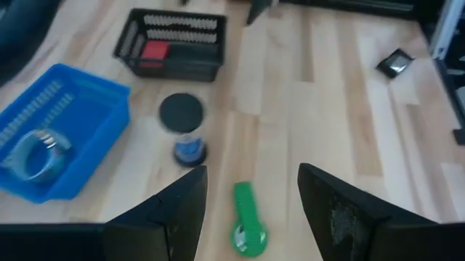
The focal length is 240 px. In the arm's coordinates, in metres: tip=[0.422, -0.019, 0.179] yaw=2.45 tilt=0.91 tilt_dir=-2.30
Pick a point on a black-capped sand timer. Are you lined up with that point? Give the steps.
Black-capped sand timer: at (182, 108)
Where the gripper would land, going straight down: (236, 234)
Error right in the image ≈ -0.057 m
Error up in the image ≈ 0.102 m
Image right, in the arm's axes = (cos(yaw), sin(yaw)) = (cos(2.45), sin(2.45)) = (-0.770, 0.638)
Image up, in the arm's axes = (-sin(yaw), cos(yaw)) = (-0.638, -0.770)
Move = error right · image right + error up · image up = -0.057 · (-0.770, 0.638) + 0.102 · (-0.638, -0.770) = (-0.021, -0.115) m
Goal = tip + move = (0.422, -0.019) + (-0.021, -0.115) = (0.401, -0.134) m
Length of the move = √((-0.021)² + (-0.115)²) = 0.117 m
Lined up (within 0.02 m)? 0.117 ≥ 0.02, so no
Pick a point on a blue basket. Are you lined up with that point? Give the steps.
Blue basket: at (91, 119)
Where the gripper would land, going straight down: (236, 234)
Error right in the image ≈ -0.202 m
Error up in the image ≈ 0.147 m
Image right, in the arm's axes = (cos(yaw), sin(yaw)) = (cos(2.45), sin(2.45)) = (-0.770, 0.638)
Image up, in the arm's axes = (-sin(yaw), cos(yaw)) = (-0.638, -0.770)
Move = error right · image right + error up · image up = -0.202 · (-0.770, 0.638) + 0.147 · (-0.638, -0.770) = (0.062, -0.242) m
Goal = tip + move = (0.422, -0.019) + (0.062, -0.242) = (0.484, -0.261) m
Length of the move = √(0.062² + (-0.242)²) = 0.250 m
Lined up (within 0.02 m)? 0.250 ≥ 0.02, so no
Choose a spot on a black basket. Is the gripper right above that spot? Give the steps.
Black basket: at (192, 32)
Where the gripper would land, going straight down: (236, 234)
Error right in the image ≈ -0.073 m
Error up in the image ≈ 0.314 m
Image right, in the arm's axes = (cos(yaw), sin(yaw)) = (cos(2.45), sin(2.45)) = (-0.770, 0.638)
Image up, in the arm's axes = (-sin(yaw), cos(yaw)) = (-0.638, -0.770)
Move = error right · image right + error up · image up = -0.073 · (-0.770, 0.638) + 0.314 · (-0.638, -0.770) = (-0.144, -0.288) m
Goal = tip + move = (0.422, -0.019) + (-0.144, -0.288) = (0.278, -0.307) m
Length of the move = √((-0.144)² + (-0.288)²) = 0.322 m
Lined up (within 0.02 m)? 0.322 ≥ 0.02, so no
